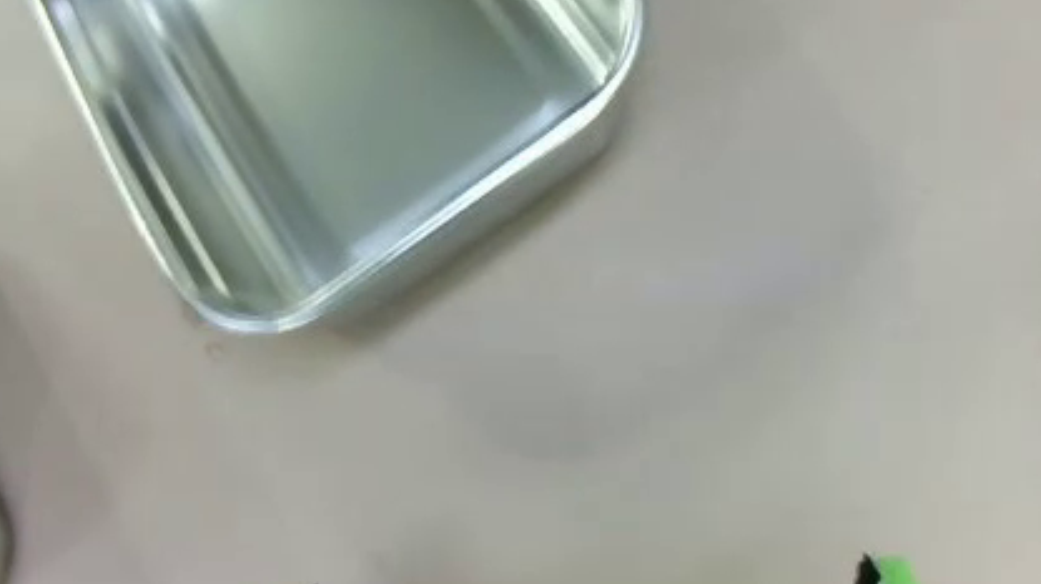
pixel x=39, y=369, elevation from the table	0.0 cm
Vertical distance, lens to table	23.9 cm
